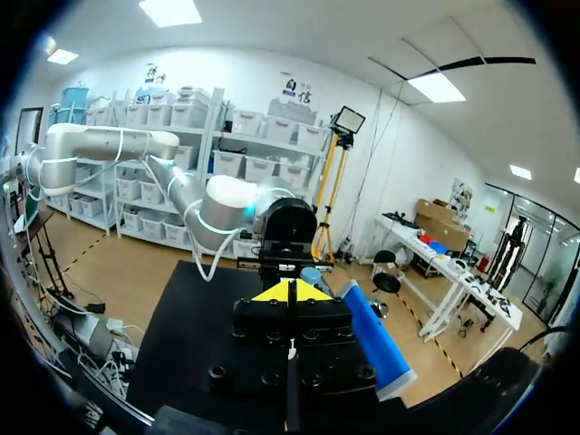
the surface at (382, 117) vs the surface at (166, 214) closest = surface at (166, 214)
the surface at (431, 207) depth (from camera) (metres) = 2.6
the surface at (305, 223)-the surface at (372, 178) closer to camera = surface at (305, 223)
